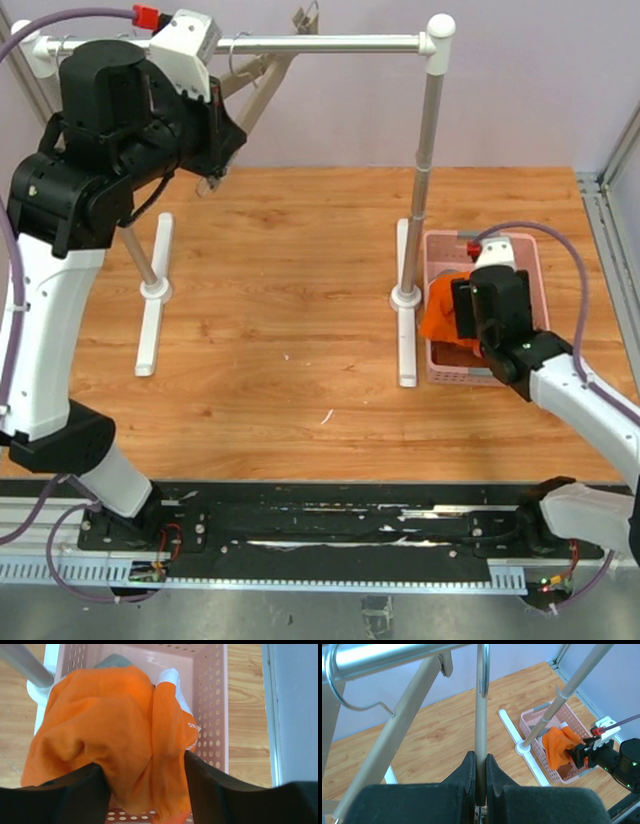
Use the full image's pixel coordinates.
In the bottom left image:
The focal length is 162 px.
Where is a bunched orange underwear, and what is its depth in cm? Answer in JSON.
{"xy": [105, 726], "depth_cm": 11.1}
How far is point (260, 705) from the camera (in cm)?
33.6
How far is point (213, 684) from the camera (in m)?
0.24
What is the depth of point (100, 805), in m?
0.10
